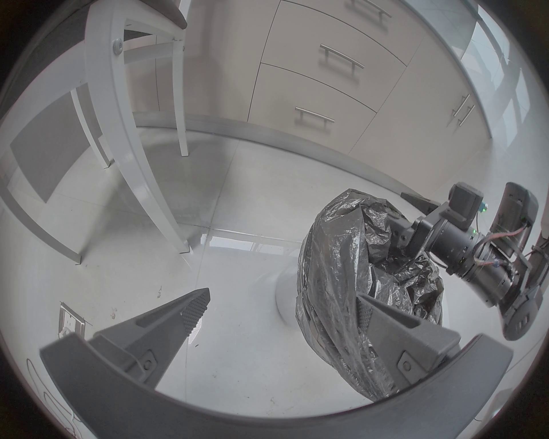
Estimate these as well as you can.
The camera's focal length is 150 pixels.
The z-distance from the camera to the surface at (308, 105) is 17.3 inches.
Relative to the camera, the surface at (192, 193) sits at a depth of 16.1 inches.
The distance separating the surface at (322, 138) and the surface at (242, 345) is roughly 28.4 inches.
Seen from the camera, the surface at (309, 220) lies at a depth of 18.8 inches.
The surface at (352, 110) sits 16.8 inches from the camera.
